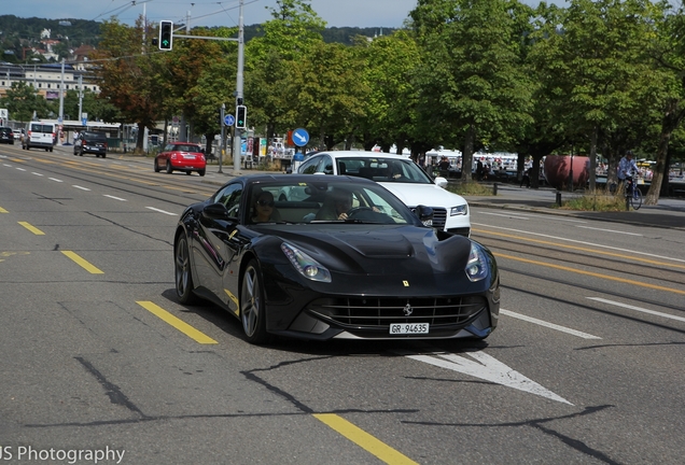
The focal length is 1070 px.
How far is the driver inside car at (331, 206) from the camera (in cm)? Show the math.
Edges: (316, 219), (351, 193)
Real size: about 35.4 cm
Size in pixels = sqrt((351 - 316)^2 + (219 - 193)^2) = 44 px
Depth = focal length * real size / size in pixels = 1070 * 35.4 / 44 = 860.9 cm
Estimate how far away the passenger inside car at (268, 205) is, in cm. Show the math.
Edges: (266, 190), (266, 222)
Real size: about 25.5 cm
Size in pixels = 222 - 190 = 32 px
Depth = focal length * real size / size in pixels = 1070 * 25.5 / 32 = 852.7 cm
